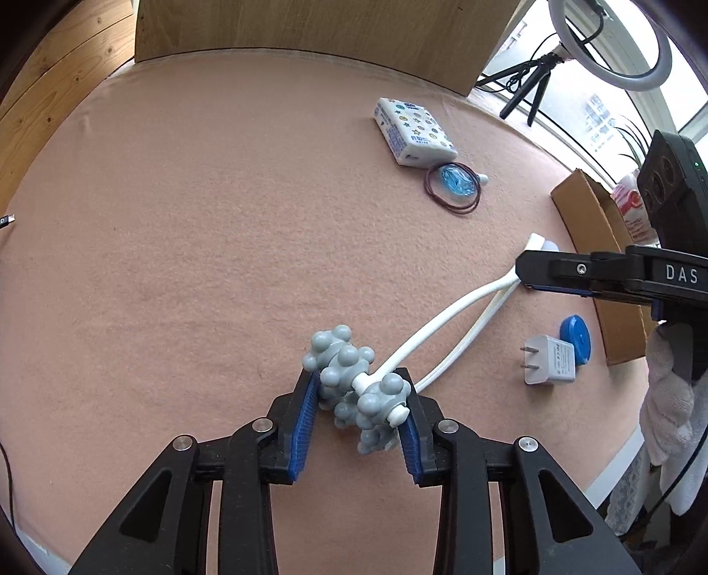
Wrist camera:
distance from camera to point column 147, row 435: 3.8 in
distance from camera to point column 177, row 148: 6.0 in
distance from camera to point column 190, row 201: 5.6 in
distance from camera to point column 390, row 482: 4.9 in
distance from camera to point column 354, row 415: 4.2 in
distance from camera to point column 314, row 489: 4.4 in
